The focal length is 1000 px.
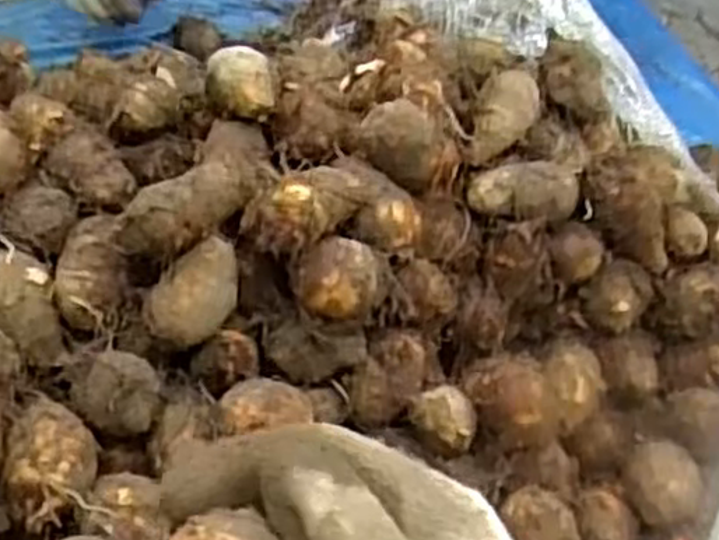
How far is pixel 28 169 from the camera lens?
46.8 centimetres

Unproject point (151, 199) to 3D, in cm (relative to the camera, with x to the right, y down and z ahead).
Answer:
(-9.1, -3.1, 43.5)

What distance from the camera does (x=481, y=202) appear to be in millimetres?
508

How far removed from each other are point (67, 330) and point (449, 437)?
0.185m

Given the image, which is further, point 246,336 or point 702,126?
point 702,126

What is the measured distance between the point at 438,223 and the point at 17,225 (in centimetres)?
20.4

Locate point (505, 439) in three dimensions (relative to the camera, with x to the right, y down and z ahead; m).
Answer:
(0.071, 0.083, 0.485)

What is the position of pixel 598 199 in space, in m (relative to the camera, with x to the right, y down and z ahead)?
(0.125, -0.037, 0.526)

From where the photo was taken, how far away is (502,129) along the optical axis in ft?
1.779

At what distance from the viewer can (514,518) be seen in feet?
1.560

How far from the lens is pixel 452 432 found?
1.545 ft

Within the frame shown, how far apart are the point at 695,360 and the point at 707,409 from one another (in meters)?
0.044

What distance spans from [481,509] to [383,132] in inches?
9.19

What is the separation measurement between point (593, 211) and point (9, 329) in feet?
0.980

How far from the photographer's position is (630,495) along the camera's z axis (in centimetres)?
51.0

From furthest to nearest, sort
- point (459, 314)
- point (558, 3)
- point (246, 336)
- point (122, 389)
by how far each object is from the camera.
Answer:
point (558, 3) > point (459, 314) > point (246, 336) > point (122, 389)

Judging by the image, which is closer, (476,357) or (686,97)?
(476,357)

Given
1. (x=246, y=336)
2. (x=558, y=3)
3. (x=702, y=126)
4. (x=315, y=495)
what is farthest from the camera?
(x=702, y=126)

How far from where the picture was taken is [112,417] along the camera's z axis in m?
0.421

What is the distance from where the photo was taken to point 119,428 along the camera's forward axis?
42.3 cm

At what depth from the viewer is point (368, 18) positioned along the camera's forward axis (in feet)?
2.214

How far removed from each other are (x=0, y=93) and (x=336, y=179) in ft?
0.647
